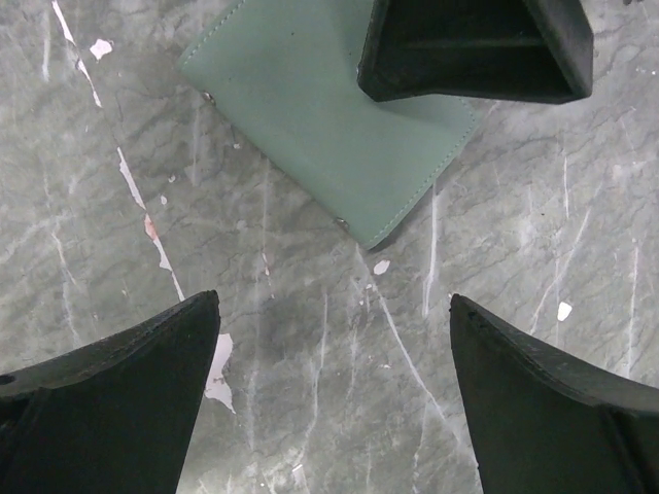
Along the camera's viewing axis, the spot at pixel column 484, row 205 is 21 centimeters out.
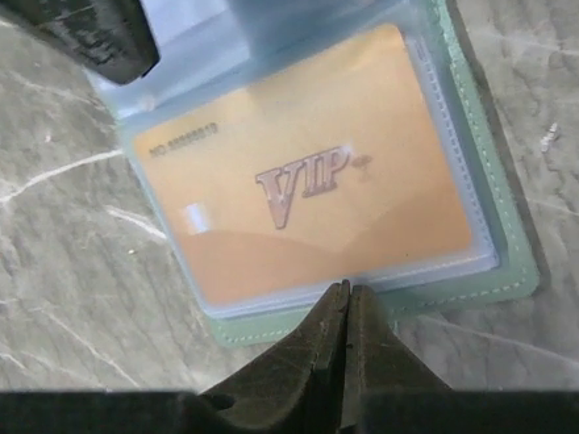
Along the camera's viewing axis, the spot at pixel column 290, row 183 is 15 centimeters out.
